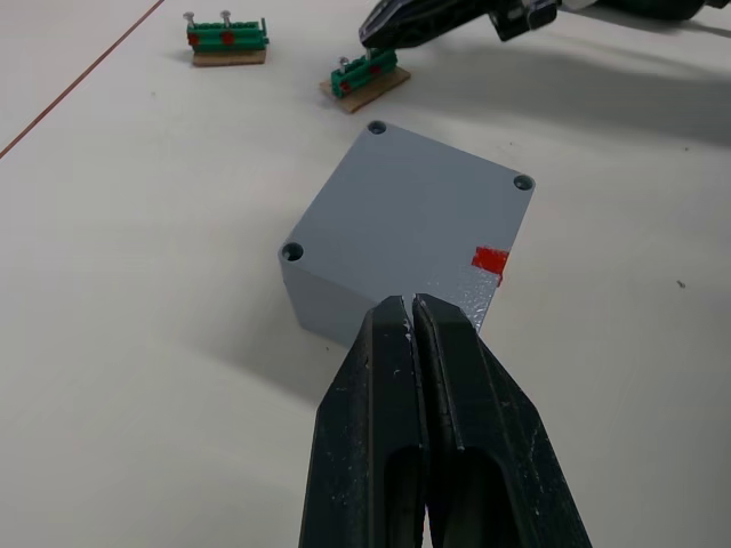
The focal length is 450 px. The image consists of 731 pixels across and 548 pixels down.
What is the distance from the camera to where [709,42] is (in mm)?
325

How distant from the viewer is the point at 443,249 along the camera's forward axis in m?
0.15

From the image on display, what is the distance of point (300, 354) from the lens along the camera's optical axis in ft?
0.62

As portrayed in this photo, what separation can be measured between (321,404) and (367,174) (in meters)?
0.11

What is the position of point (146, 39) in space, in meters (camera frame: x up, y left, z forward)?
(0.153, 0.143, 0.289)

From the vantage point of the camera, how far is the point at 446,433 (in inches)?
2.40

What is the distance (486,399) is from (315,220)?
10.4 centimetres

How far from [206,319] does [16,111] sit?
18.0 centimetres

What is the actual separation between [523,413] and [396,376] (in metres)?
0.02

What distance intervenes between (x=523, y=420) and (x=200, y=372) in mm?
152

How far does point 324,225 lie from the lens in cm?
15.4

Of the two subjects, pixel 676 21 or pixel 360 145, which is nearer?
pixel 360 145

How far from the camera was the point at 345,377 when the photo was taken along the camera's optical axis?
71 mm

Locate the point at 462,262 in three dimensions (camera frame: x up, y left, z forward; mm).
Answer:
(4, -32, 149)

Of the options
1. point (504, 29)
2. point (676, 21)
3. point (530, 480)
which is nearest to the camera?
point (530, 480)

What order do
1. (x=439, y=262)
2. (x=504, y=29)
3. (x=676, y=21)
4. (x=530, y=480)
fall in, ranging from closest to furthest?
(x=530, y=480) → (x=439, y=262) → (x=504, y=29) → (x=676, y=21)

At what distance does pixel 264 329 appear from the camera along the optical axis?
19.4 centimetres

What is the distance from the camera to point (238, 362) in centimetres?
18.6

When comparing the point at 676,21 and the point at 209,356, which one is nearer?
the point at 209,356

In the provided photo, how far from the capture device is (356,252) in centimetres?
15.0

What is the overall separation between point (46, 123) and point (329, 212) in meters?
0.20

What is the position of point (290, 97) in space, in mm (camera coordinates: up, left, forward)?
(105, 45, 267)

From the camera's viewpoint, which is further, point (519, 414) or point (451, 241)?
point (451, 241)
